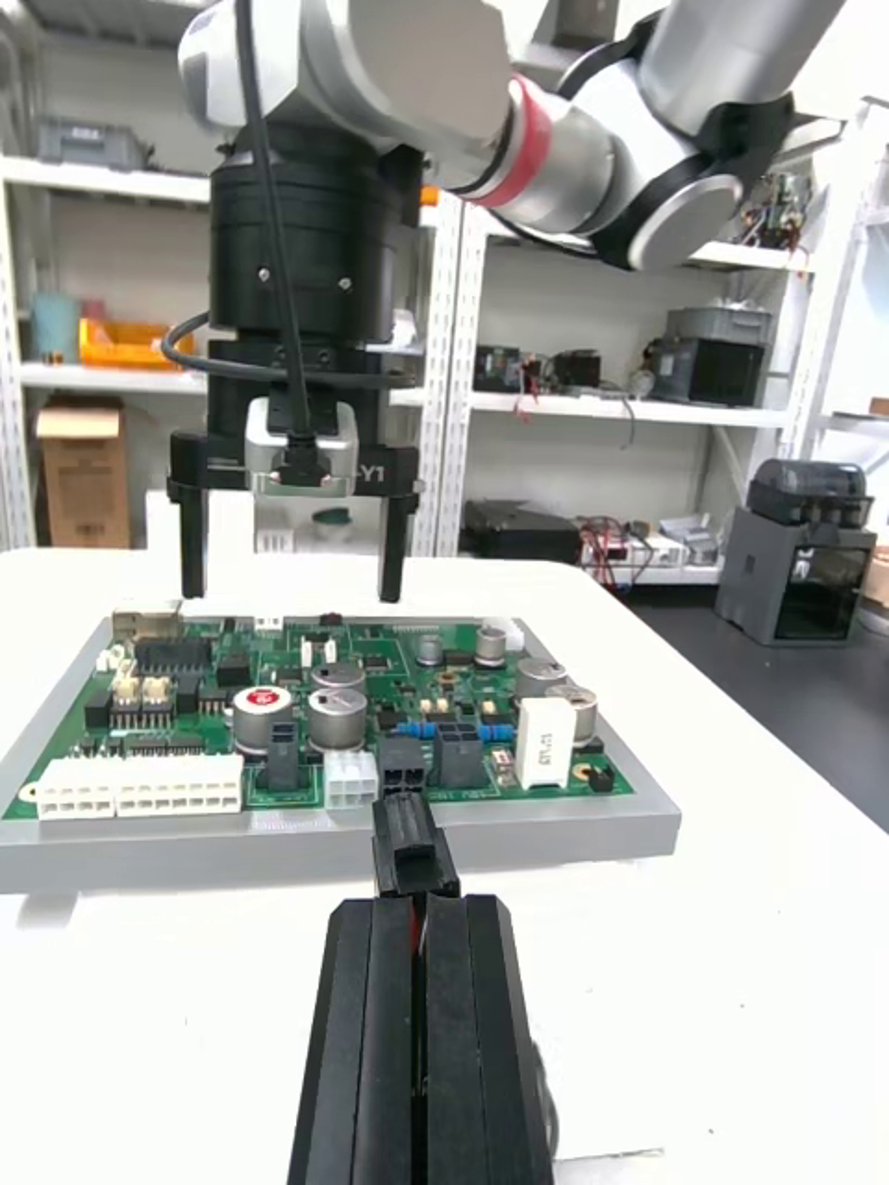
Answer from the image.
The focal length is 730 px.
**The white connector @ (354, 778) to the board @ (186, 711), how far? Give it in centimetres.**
8.4 centimetres

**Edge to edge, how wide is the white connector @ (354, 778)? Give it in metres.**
0.014 metres

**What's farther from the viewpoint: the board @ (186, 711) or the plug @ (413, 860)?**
the board

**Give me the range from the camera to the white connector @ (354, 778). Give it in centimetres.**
20.3 centimetres

